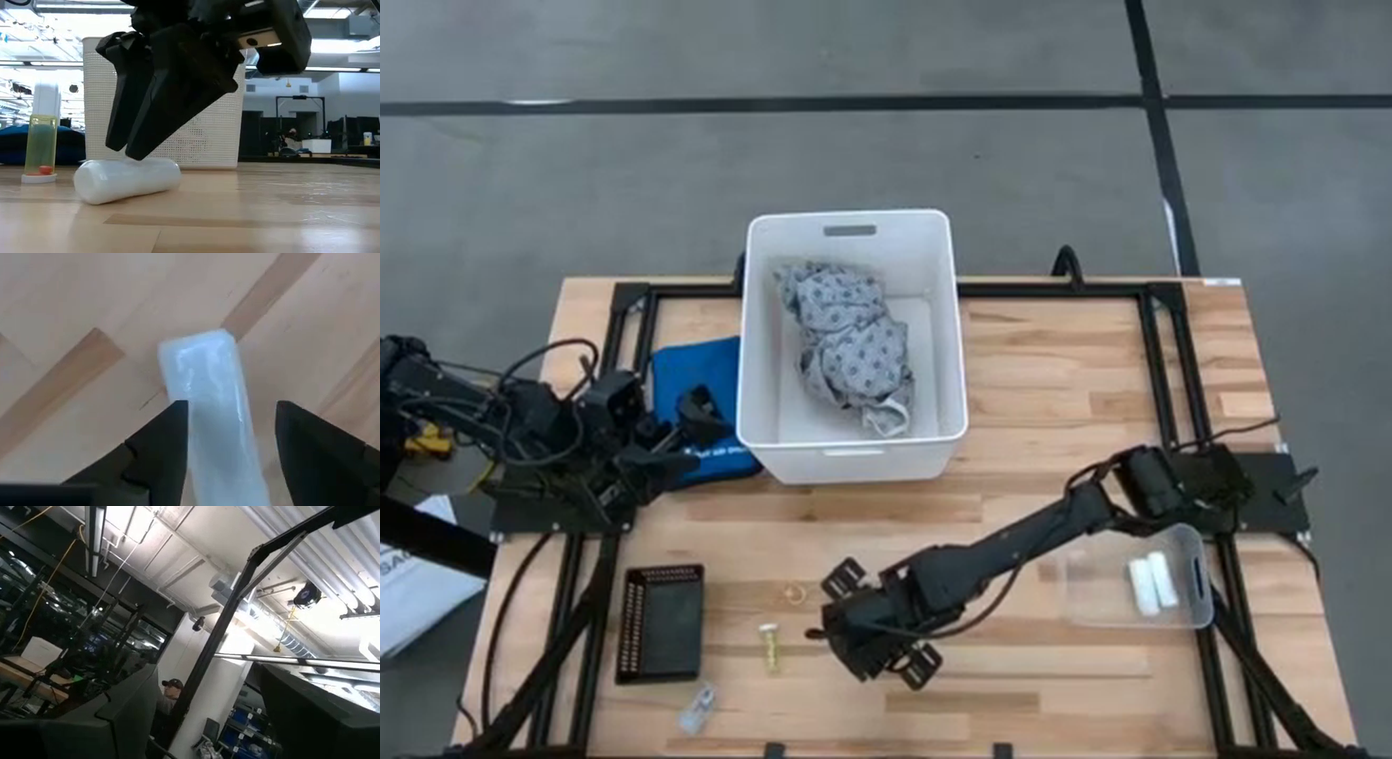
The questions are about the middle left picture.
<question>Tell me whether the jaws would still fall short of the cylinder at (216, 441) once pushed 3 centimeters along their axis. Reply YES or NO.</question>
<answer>NO.</answer>
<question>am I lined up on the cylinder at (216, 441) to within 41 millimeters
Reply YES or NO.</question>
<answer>YES.</answer>
